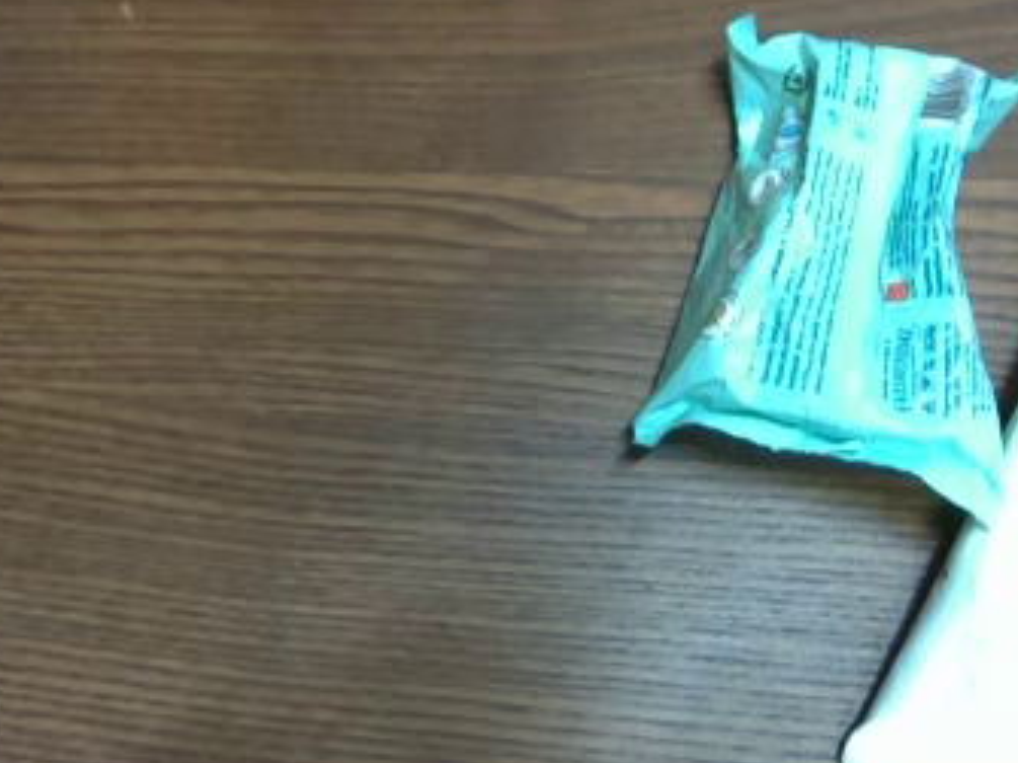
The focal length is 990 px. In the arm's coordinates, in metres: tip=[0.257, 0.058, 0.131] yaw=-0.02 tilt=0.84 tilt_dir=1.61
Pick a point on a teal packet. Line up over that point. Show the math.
Teal packet: pixel (825, 360)
Where the gripper would land: (527, 714)
Offset right in the image: about 0.068 m
Offset up in the image: about 0.073 m
Image right, in the arm's axes = (cos(yaw), sin(yaw)) = (cos(-0.02), sin(-0.02)) = (1.000, -0.020)
Image up, in the arm's axes = (-sin(yaw), cos(yaw)) = (0.020, 1.000)
Move = offset right * image right + offset up * image up = 0.068 * (1.000, -0.020) + 0.073 * (0.020, 1.000) = (0.069, 0.072) m
New position = tip + move = (0.257, 0.058) + (0.069, 0.072) = (0.326, 0.130) m
Distance to move = sqrt(0.069^2 + 0.072^2) = 0.100 m
Already lined up (within 0.02 m)? 0.100 >= 0.02, so no
